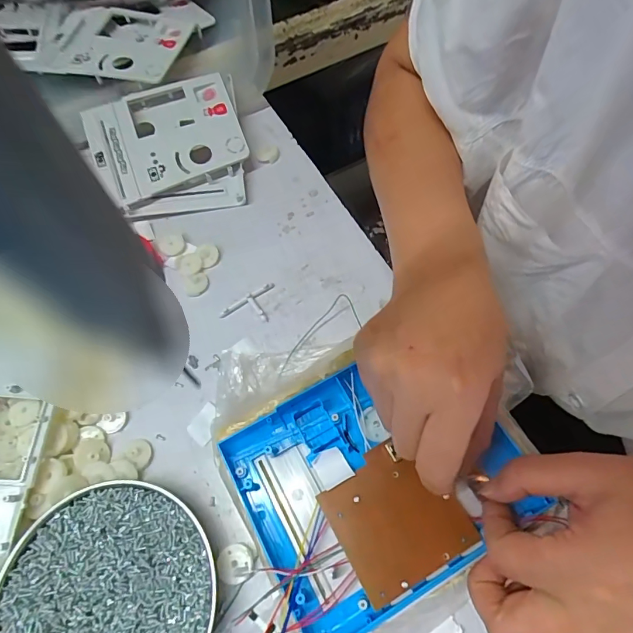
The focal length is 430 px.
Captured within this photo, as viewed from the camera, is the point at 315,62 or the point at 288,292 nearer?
the point at 288,292

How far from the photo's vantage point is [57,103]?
48.2cm

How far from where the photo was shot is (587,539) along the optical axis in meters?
0.196

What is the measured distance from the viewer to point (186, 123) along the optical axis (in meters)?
0.426

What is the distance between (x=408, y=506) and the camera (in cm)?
26.0

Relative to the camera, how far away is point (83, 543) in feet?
0.914

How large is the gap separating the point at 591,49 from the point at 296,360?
0.861 ft

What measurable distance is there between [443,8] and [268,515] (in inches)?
13.42

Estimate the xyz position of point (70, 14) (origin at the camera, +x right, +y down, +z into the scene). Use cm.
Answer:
(-28.6, -35.1, 50.0)

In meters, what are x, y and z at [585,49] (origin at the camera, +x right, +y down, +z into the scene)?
(0.142, -0.141, 0.228)

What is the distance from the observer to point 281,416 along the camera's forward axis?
28.9 cm

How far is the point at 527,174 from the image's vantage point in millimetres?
292

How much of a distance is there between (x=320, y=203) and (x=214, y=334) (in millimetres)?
162

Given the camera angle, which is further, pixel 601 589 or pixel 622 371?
pixel 622 371

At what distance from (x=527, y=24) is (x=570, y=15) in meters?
0.032

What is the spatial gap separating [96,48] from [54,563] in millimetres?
492

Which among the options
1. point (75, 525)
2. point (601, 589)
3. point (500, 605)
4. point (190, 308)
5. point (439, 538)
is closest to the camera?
point (601, 589)

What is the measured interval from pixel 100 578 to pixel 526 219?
35.6cm

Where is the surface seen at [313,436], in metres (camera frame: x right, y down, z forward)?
(-0.002, 0.080, 0.288)

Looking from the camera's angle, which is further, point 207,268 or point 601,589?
point 207,268

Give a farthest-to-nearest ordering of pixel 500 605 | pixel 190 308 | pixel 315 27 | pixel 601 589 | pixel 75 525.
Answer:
pixel 315 27
pixel 190 308
pixel 75 525
pixel 500 605
pixel 601 589

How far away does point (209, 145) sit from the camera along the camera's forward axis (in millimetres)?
416

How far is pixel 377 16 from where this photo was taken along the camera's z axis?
0.531m
